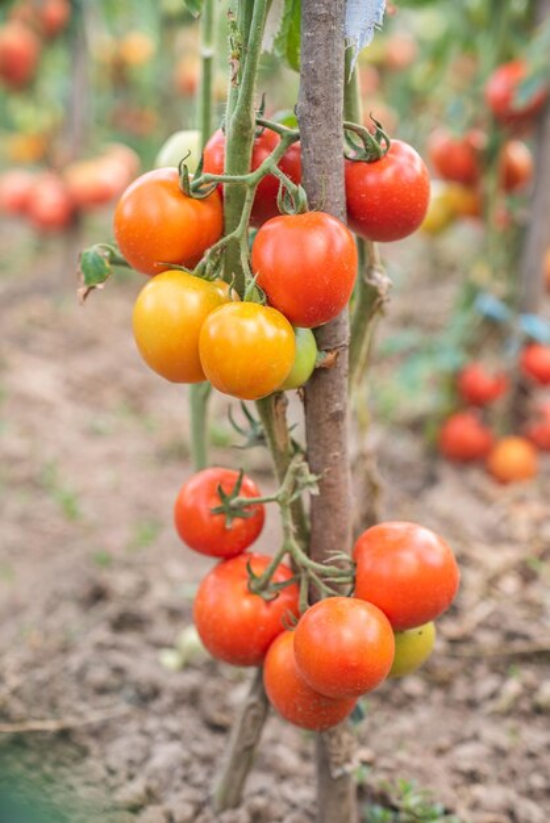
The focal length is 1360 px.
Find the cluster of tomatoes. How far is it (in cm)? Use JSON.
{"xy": [278, 267], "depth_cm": 74.6}
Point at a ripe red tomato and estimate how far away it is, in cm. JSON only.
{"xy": [242, 610], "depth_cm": 83.7}
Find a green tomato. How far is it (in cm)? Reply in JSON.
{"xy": [301, 360], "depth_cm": 78.3}
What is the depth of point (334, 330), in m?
0.812
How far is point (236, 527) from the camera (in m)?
0.863
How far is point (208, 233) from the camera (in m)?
0.789
